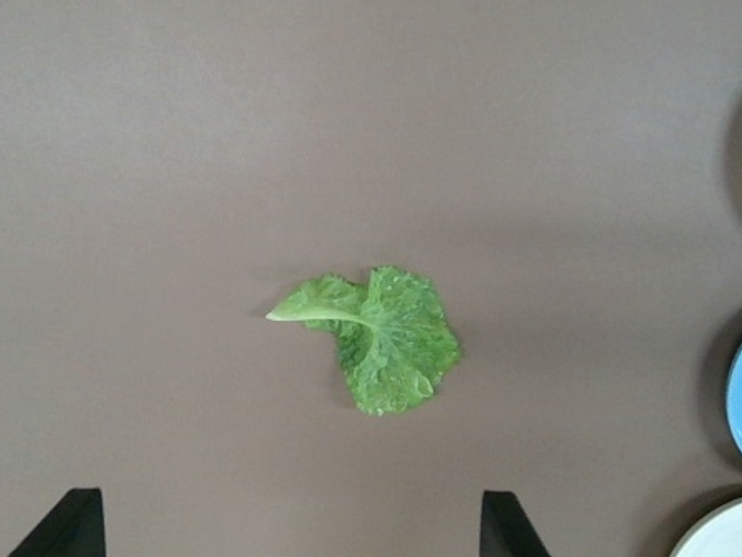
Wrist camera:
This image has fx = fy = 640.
whats the distance gripper tips -> the lettuce at column 399, row 346
Report lengths in centimeters. Leave out the unit.
41.7
